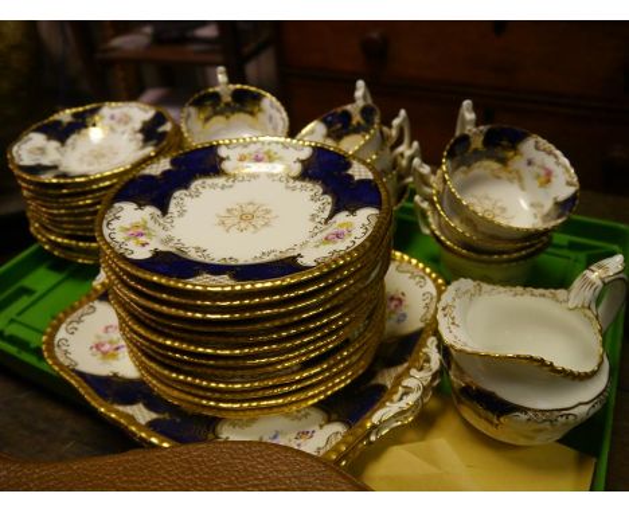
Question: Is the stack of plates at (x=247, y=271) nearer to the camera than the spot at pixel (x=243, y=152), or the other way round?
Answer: That's the stack of plates at (x=247, y=271).

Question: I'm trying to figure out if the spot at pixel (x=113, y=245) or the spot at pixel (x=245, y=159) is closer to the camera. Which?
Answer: Should be the spot at pixel (x=113, y=245).

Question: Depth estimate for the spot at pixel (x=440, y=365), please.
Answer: Its depth is about 59.3cm.

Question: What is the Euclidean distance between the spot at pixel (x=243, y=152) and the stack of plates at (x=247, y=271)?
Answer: About 14.9cm, straight-line.

